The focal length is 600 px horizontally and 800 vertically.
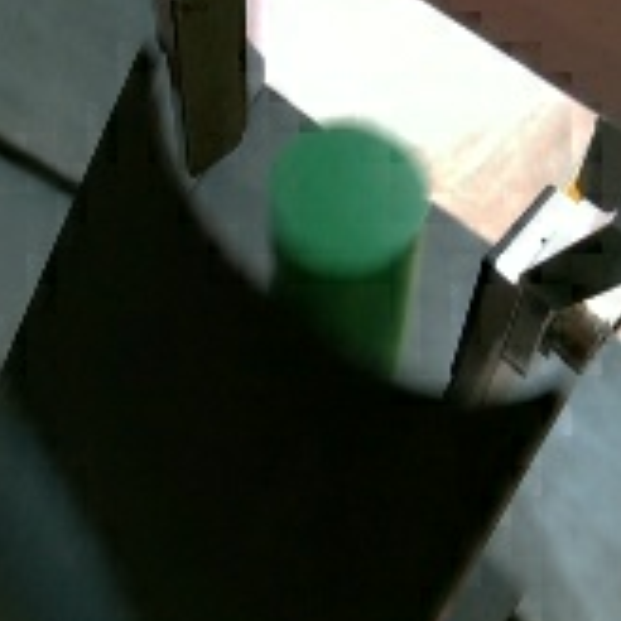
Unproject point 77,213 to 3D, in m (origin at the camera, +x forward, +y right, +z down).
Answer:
(0.153, -0.060, -0.019)

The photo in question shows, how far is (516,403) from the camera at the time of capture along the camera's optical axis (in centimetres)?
9.4

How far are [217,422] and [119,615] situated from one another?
3.5cm

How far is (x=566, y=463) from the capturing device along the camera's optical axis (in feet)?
1.144

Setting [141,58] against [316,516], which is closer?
[316,516]

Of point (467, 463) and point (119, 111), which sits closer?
point (467, 463)

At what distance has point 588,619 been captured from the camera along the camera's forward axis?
0.292 m

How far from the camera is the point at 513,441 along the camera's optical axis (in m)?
0.093

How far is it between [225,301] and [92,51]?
1.123ft

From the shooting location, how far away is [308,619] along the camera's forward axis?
4.04 inches

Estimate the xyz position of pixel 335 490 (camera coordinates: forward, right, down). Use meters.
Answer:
(0.105, 0.004, 0.024)

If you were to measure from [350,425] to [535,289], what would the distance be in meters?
0.039

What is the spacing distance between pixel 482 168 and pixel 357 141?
50.0 cm

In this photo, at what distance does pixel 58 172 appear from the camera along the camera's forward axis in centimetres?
37.4

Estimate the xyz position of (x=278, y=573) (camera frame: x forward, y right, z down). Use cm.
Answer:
(10.7, -0.6, 3.7)

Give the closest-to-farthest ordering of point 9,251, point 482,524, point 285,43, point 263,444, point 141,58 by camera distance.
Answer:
point 482,524 < point 263,444 < point 141,58 < point 9,251 < point 285,43

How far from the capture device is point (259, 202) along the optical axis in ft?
1.599

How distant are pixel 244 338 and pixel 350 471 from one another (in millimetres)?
31

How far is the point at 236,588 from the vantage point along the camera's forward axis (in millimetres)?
110

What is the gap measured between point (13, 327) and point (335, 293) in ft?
0.387

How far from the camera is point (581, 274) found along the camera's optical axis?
0.346 feet

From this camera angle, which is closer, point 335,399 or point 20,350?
point 335,399

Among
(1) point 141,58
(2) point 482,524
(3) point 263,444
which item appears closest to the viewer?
(2) point 482,524
